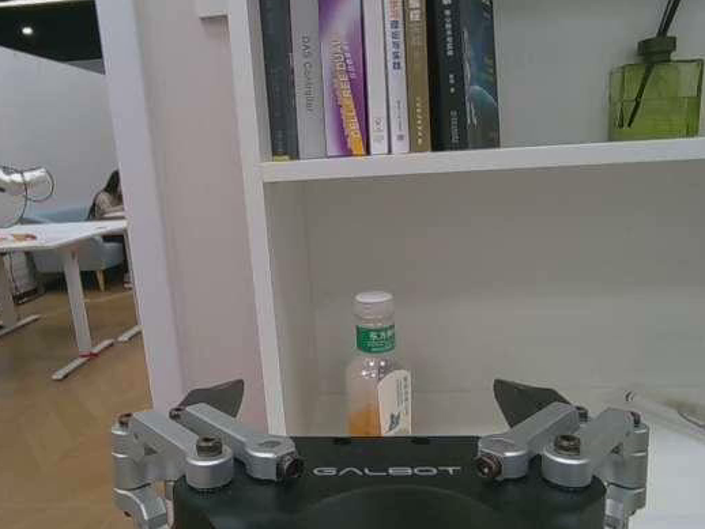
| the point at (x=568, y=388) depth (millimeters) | 728 |
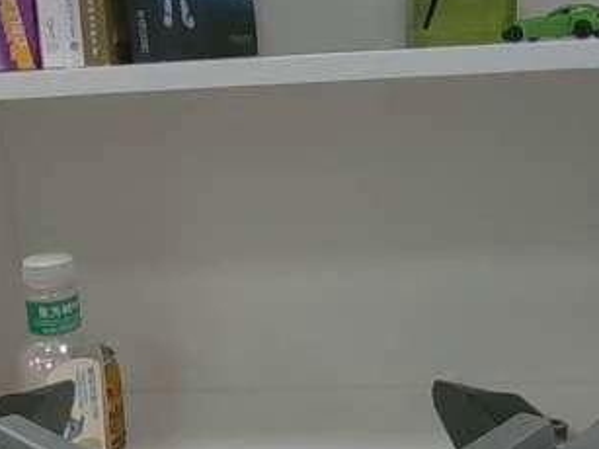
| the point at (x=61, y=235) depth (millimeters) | 730 |
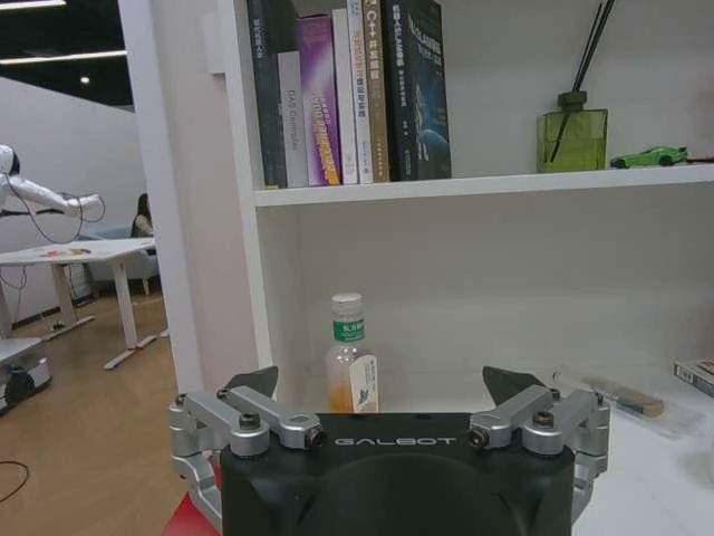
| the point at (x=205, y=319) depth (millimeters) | 767 |
